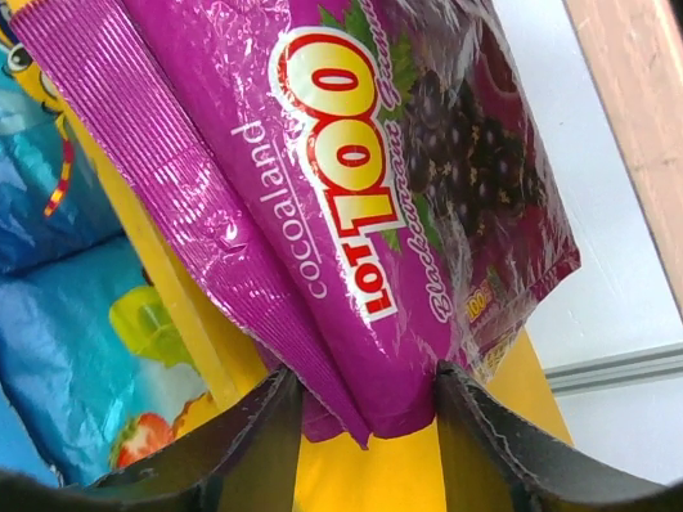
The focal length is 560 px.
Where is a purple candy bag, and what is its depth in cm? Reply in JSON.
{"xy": [109, 82], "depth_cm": 11.0}
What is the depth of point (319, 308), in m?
0.122
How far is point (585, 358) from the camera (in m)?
0.729
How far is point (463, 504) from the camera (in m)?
0.098
